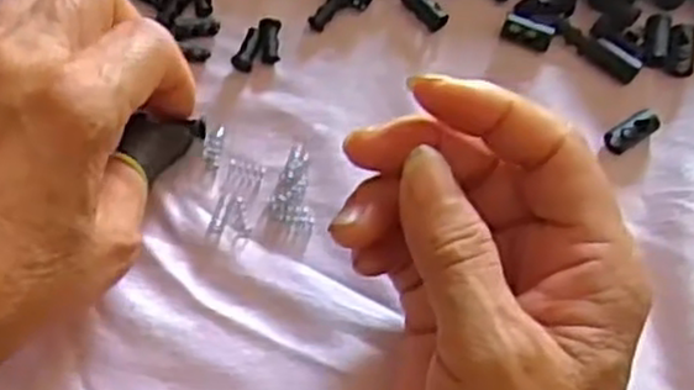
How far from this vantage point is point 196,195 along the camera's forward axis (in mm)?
316

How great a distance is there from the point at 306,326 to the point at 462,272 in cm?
7.8

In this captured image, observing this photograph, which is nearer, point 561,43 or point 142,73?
point 142,73

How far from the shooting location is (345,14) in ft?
1.129

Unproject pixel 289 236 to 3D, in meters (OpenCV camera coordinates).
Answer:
(-0.020, 0.014, 0.314)

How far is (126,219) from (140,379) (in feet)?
0.185

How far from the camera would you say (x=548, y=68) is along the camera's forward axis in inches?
13.36

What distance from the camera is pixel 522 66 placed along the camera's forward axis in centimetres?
34.0

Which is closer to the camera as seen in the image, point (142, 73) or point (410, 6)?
point (142, 73)

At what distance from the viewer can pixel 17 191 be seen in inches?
9.43

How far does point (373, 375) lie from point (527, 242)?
70 millimetres

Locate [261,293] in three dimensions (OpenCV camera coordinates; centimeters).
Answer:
(-2.9, 3.3, 30.3)

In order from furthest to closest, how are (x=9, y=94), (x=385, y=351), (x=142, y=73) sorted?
(x=385, y=351), (x=142, y=73), (x=9, y=94)

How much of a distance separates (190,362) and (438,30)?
15.2cm

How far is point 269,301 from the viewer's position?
30.3cm

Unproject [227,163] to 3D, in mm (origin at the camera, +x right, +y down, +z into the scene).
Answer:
(-42, -11, 321)

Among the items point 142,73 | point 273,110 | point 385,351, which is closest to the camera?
point 142,73

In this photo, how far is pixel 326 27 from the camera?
1.121 feet

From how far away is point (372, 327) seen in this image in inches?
11.81

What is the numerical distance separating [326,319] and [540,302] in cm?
8.0

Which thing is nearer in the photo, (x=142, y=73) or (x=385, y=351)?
(x=142, y=73)

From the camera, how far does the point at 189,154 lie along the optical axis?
0.321 metres

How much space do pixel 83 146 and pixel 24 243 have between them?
3.1 cm
